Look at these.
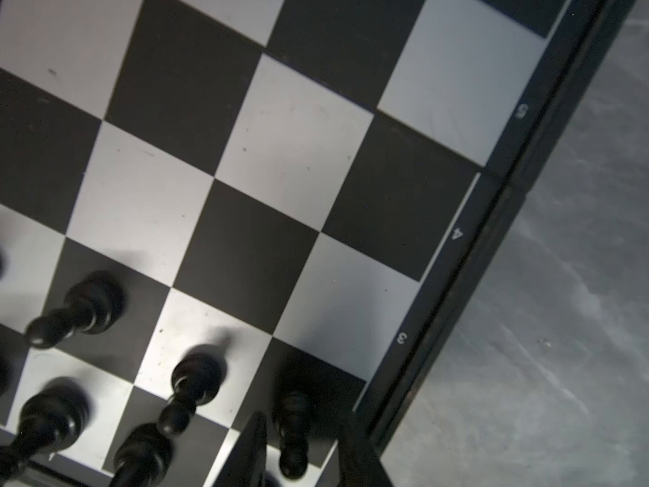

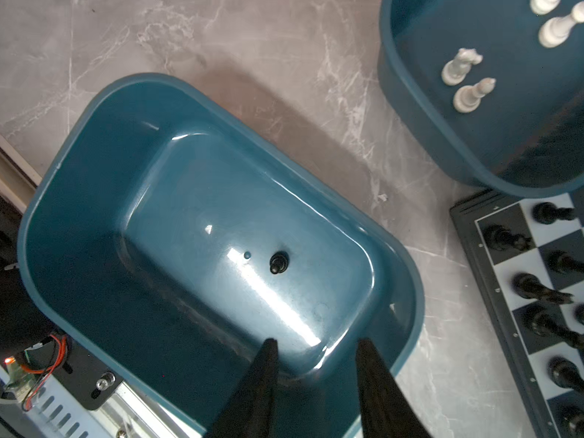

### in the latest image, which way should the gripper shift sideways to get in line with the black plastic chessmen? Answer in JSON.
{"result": "right"}

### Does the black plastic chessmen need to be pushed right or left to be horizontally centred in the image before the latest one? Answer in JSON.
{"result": "right"}

